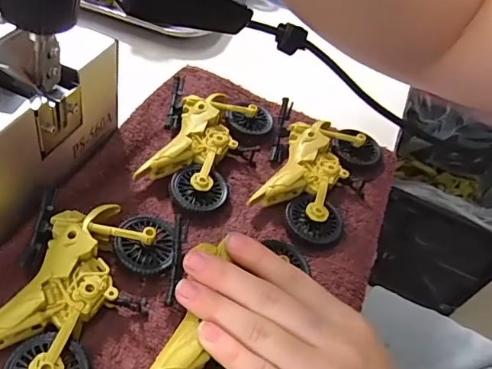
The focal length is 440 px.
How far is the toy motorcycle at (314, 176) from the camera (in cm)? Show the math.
Endpoints: (357, 132), (298, 240)
True span: about 8.5 cm
Span in pixels = sqrt((357 - 298)^2 + (240 - 132)^2) = 123 px
Depth = focal length * true span / span in pixels = 440 * 8.5 / 123 = 30.4 cm
